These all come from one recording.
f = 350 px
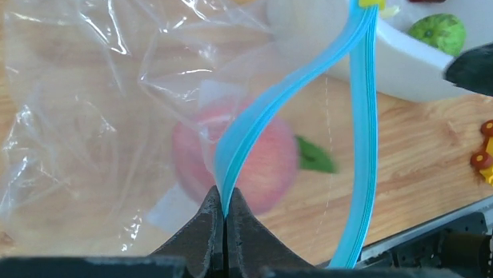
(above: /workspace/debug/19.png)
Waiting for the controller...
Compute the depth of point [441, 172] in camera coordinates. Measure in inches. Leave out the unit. 20.8
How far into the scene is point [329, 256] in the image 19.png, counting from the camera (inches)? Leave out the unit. 16.3
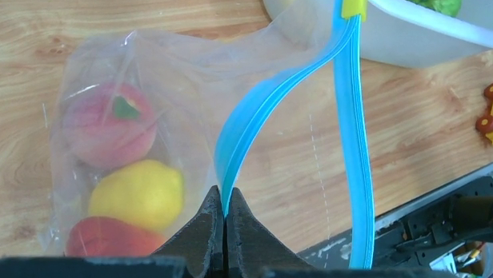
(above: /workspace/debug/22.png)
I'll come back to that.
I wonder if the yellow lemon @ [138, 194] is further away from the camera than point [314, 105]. no
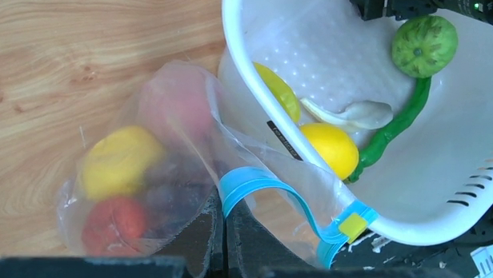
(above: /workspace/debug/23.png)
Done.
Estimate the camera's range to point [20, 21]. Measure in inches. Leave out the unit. 13.5
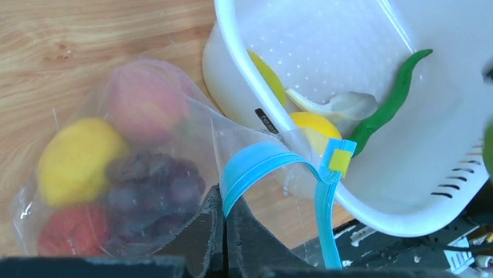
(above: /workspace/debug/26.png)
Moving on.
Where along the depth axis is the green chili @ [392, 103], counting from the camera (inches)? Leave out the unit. 17.8
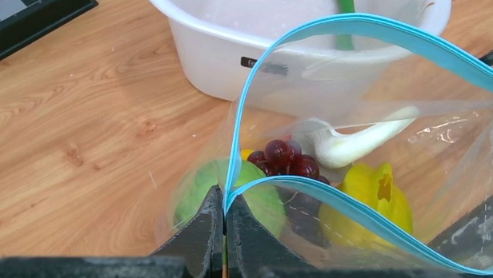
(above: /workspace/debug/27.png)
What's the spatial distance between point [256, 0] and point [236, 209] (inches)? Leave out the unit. 18.0
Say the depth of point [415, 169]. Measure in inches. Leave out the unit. 10.0
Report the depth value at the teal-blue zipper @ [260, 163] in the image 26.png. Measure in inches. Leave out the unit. 5.3
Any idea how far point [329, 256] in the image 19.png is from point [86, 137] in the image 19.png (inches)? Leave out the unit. 11.9
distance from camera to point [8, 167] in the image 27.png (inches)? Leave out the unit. 14.6
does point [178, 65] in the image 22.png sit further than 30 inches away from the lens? no
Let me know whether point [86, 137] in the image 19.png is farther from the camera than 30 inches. no
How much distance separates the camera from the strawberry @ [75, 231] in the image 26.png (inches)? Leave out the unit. 10.8
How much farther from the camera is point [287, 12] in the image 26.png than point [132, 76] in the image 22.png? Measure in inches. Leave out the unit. 4.0
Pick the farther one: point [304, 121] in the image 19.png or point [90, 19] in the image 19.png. point [304, 121] in the image 19.png
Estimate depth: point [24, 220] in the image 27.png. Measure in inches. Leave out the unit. 13.6
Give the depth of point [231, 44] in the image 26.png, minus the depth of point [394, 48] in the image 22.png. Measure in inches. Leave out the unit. -6.5
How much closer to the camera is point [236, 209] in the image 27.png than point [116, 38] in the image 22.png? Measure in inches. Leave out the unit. 8.8
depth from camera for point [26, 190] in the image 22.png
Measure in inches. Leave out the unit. 11.3
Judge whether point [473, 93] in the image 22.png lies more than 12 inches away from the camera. yes
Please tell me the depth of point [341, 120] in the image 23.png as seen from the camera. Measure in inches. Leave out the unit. 16.3
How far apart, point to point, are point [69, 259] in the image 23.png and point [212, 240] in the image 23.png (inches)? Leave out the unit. 2.3
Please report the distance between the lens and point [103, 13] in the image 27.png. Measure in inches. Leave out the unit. 19.2
